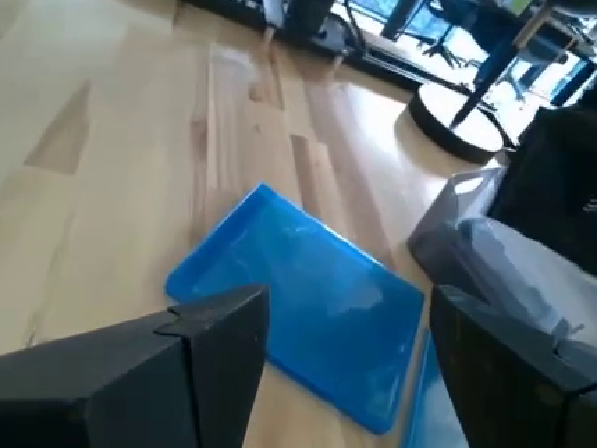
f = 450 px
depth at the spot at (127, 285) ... 28.3 centimetres
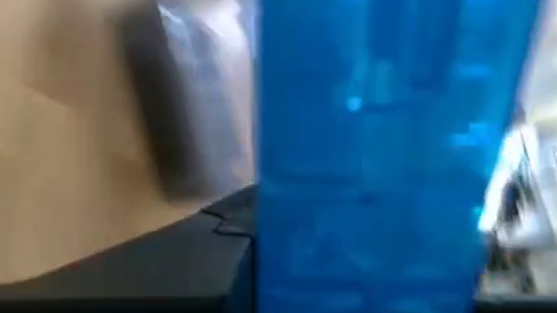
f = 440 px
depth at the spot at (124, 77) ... 34.3 centimetres
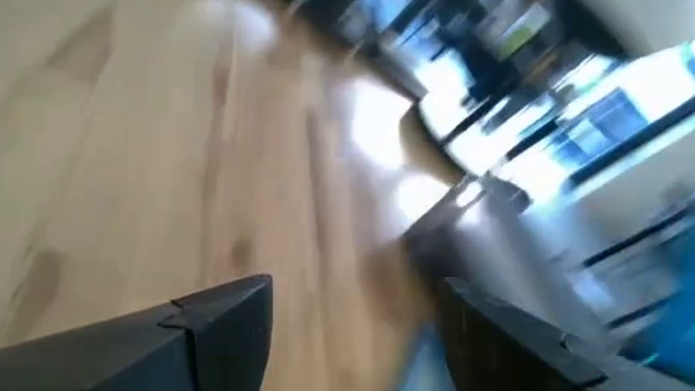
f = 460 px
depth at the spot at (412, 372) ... 34.2 centimetres
